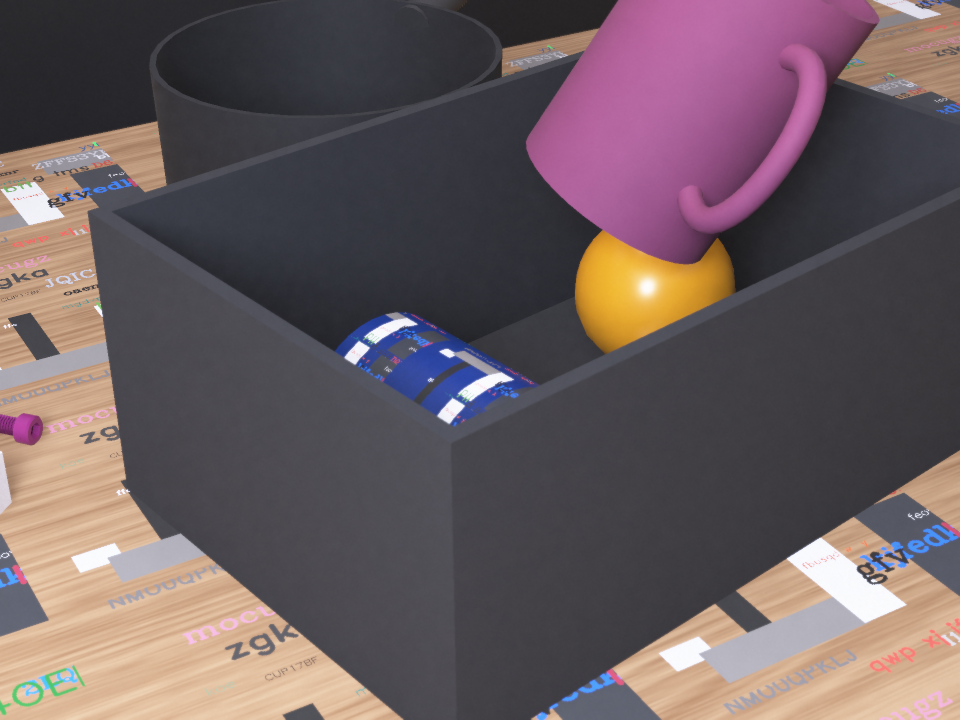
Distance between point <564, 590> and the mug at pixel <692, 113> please roughly 7 in
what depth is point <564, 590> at roughly 20 in
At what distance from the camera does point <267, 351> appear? roughly 20 in
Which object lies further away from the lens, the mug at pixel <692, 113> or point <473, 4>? point <473, 4>
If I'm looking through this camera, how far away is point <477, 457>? roughly 18 in
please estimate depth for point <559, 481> roughly 19 in
